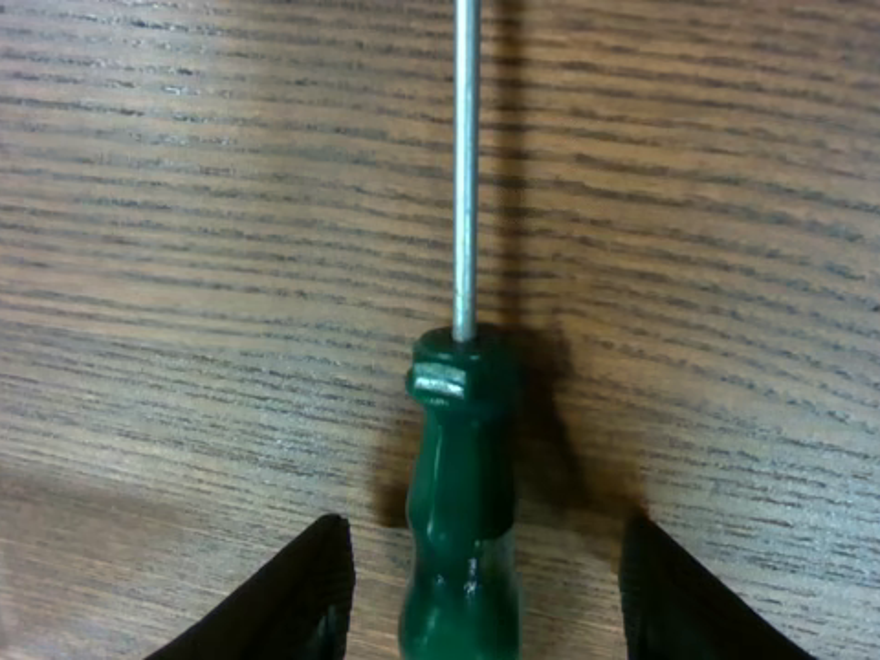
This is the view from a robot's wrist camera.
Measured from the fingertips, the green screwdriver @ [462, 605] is 1.1 centimetres away.
